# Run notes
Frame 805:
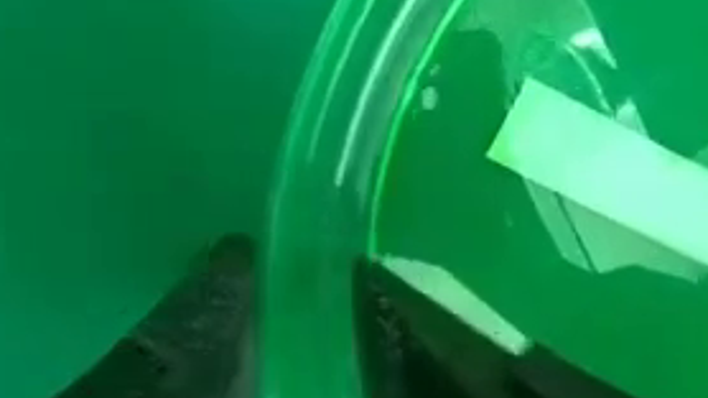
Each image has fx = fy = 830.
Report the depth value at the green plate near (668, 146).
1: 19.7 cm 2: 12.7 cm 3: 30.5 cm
2: 12.7 cm

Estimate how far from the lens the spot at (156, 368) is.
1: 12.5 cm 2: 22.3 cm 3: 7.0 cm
3: 7.0 cm

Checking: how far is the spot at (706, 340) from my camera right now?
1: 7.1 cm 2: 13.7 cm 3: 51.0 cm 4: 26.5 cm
2: 13.7 cm

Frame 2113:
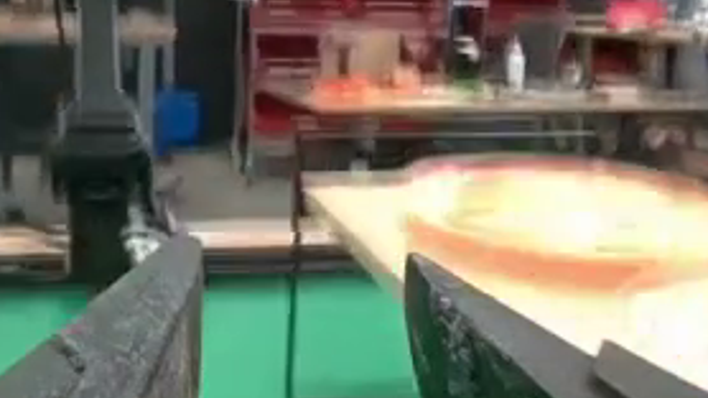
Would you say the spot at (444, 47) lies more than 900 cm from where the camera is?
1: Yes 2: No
2: No

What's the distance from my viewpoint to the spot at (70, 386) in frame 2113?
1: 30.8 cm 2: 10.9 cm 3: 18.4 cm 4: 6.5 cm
4: 6.5 cm

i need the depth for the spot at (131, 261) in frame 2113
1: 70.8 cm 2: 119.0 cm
1: 70.8 cm

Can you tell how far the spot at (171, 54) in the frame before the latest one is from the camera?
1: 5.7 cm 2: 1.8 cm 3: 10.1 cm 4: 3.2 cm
3: 10.1 cm

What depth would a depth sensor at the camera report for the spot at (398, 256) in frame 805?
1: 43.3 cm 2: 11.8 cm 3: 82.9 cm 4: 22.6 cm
2: 11.8 cm

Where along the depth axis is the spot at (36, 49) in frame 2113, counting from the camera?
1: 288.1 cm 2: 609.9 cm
1: 288.1 cm

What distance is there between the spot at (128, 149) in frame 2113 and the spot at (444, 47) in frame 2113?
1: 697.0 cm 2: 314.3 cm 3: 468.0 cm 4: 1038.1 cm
2: 314.3 cm

